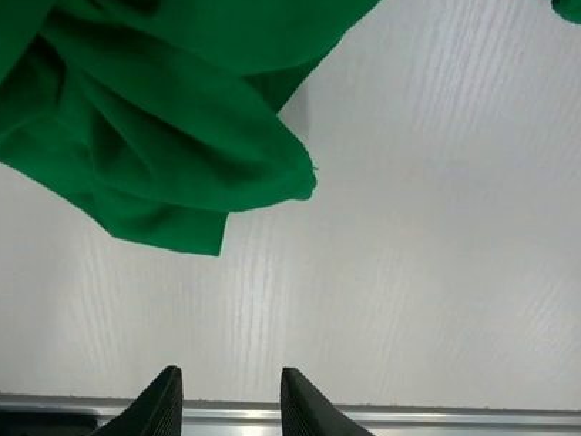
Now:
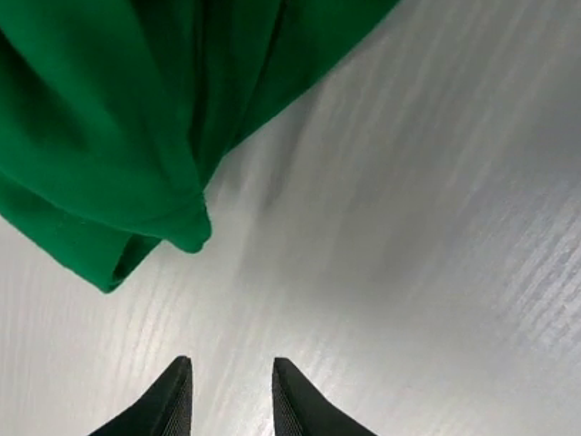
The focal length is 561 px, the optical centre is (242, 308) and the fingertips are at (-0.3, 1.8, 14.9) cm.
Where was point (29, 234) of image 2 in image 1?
[147, 242]
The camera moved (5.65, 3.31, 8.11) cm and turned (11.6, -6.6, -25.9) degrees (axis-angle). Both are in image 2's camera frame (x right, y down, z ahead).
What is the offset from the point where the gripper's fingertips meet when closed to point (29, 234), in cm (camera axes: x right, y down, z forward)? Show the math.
Match in image 1: (147, 242)
Lens distortion: small
Without the rotation = (147, 242) rotated by (-11.6, 6.6, 25.9) degrees = (224, 332)
Parallax in x = 224 - 29 = 195 px
Pixels from centre = 224 - 242 = -18 px
Depth = (focal length * move right - pixels from centre * move ahead) / parallax = (561 * 5.65 - (-18) * 8.11) / 195 = (3169.65 - (-145.98)) / 195 = 3315.63 / 195 = 17.0 cm
Right of the camera = (x - centre x) * depth / focal length = (29 - 242) * 17.0 / 561 = -6.5 cm
Down from the camera = (y - centre y) * depth / focal length = (234 - 308) * 17.0 / 561 = -2.2 cm
Offset = (right, down, depth) - fingertips = (-6.5, -2.2, 17.0) - (-0.3, 1.8, 14.9) = (-6.2, -4.0, 2.1) cm
Between the fingers? no
